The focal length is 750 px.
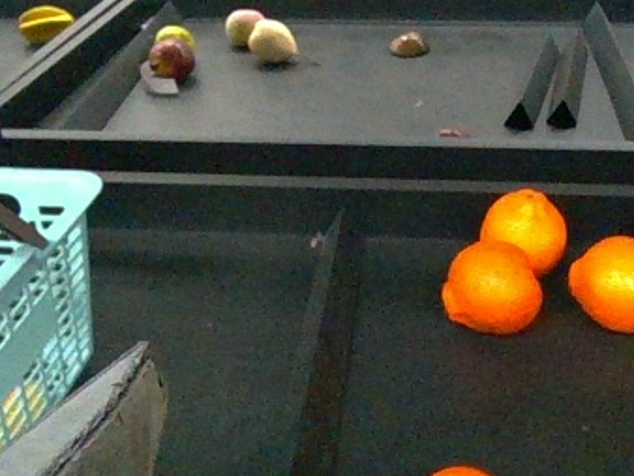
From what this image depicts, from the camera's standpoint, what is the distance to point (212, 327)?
0.781 metres

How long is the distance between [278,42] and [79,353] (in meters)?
0.783

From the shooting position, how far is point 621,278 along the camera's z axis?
0.686m

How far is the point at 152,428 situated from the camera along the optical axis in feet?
0.328

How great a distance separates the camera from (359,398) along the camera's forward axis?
686mm

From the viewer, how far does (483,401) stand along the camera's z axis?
665 mm

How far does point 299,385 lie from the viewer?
0.618 m

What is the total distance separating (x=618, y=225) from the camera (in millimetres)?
815

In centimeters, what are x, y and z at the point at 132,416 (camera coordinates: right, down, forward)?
(-2.2, 2.1, 9.2)

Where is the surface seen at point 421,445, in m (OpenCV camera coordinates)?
(0.089, 0.175, 0.637)

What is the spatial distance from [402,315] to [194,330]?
211 millimetres

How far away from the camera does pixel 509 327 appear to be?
2.325 feet

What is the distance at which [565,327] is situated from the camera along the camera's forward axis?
724mm

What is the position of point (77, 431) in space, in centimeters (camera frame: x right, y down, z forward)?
(-2.5, 2.1, 8.4)
